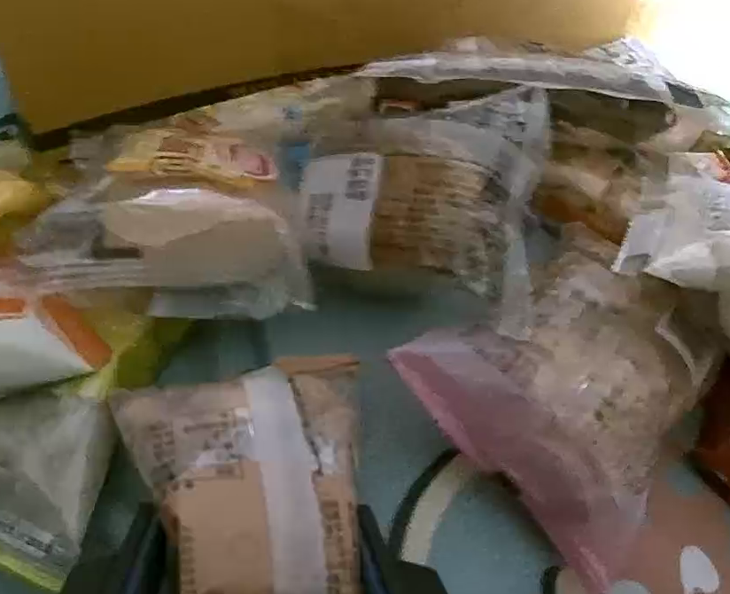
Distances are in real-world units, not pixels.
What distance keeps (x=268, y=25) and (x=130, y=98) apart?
2.58 inches

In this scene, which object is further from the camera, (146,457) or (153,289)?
(153,289)

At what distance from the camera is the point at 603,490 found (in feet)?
0.401

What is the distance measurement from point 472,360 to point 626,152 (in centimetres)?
12.2

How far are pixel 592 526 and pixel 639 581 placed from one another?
0.027 metres

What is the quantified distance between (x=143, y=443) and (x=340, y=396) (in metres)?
0.042

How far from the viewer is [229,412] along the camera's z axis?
0.340ft

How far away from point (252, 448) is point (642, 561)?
0.382 ft

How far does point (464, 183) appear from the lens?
0.145 m

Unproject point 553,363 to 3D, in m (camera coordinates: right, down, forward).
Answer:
(0.048, 0.015, 0.132)

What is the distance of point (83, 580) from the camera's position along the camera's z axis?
7.4cm

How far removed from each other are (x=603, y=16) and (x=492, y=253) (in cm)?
21.5

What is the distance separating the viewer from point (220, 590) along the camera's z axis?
0.080 meters

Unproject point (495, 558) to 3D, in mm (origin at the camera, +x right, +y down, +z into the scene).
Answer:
(37, 65, 128)

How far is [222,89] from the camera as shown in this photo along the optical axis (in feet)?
0.718

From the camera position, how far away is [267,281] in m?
0.142

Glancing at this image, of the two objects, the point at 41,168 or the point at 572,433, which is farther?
the point at 41,168

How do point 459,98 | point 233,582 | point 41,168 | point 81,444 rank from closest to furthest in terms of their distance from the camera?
1. point 233,582
2. point 81,444
3. point 459,98
4. point 41,168

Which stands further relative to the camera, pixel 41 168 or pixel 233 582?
pixel 41 168

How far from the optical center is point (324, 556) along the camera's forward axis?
0.290 feet

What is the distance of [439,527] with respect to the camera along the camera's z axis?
0.431 ft

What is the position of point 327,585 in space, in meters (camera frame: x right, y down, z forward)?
(-0.005, 0.050, 0.085)

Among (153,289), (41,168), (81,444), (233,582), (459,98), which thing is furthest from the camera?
(41,168)
